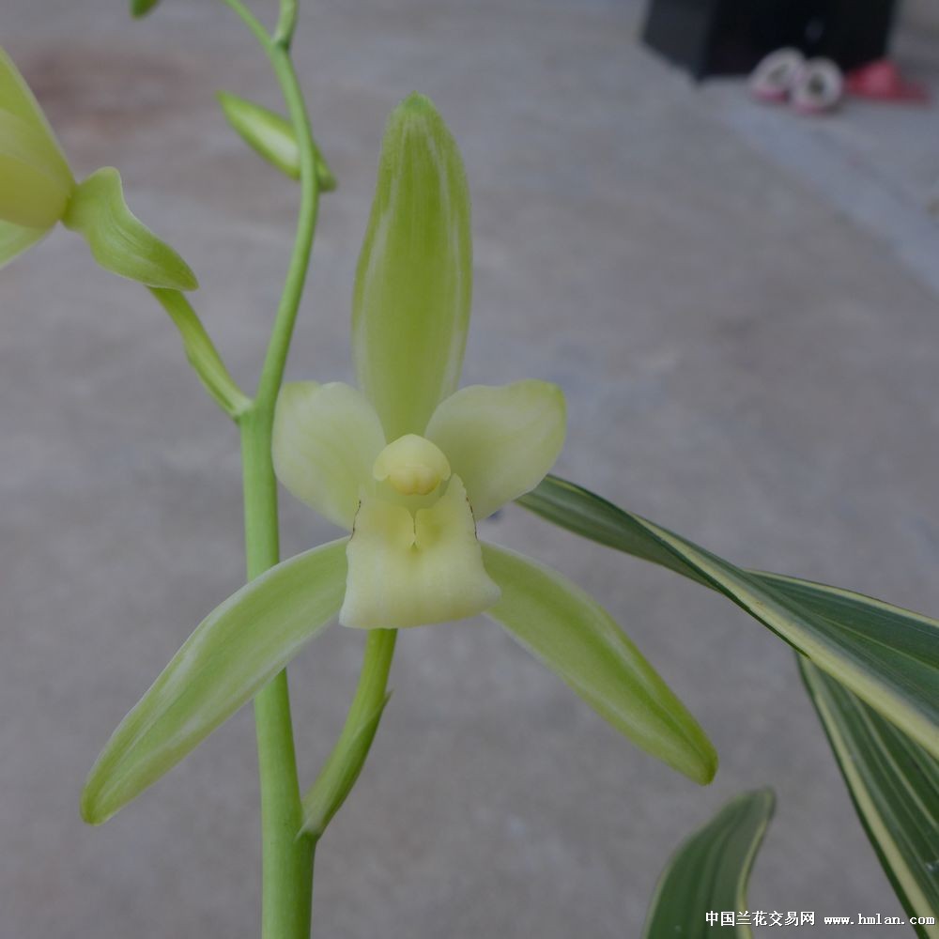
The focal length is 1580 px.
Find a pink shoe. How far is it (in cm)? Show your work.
Position in the image: (777, 75)
Edges: (756, 98), (798, 50)
Apparent span = sqrt((798 - 756)**2 + (98 - 50)**2) = 64 px
Actual span ~ 11.0 cm
Distance = focal length * actual span / apparent span = 1580 * 11.0 / 64 = 271.6 cm
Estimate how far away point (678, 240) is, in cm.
223.8
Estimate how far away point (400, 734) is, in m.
1.298
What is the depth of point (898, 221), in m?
2.304
